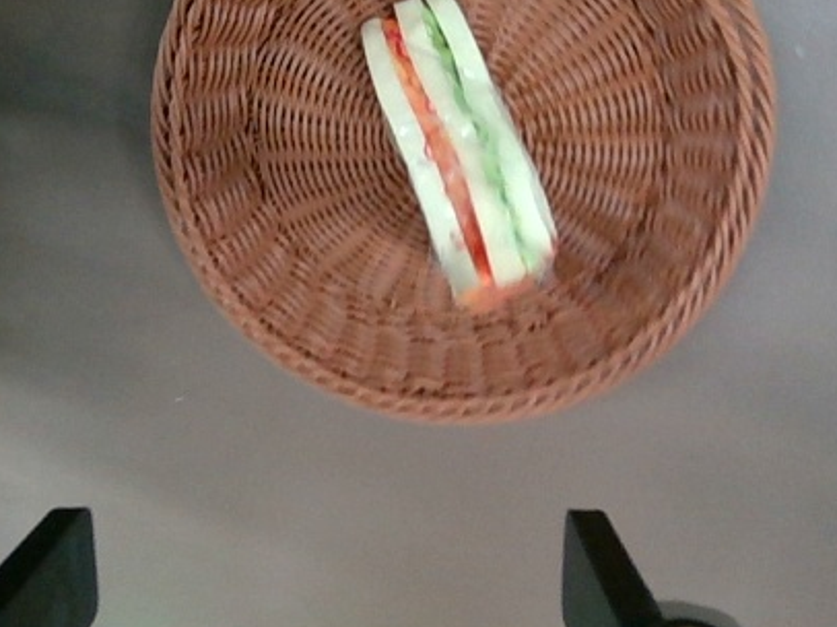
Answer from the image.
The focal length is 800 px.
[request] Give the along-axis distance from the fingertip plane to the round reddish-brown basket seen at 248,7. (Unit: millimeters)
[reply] I'd say 255 millimeters.
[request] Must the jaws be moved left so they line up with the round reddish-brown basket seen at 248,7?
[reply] Yep
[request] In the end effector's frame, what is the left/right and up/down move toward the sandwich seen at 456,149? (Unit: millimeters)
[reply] Move 39 millimeters to the right and 71 millimeters up.
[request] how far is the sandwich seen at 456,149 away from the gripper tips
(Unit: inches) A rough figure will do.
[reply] Approximately 8 inches.
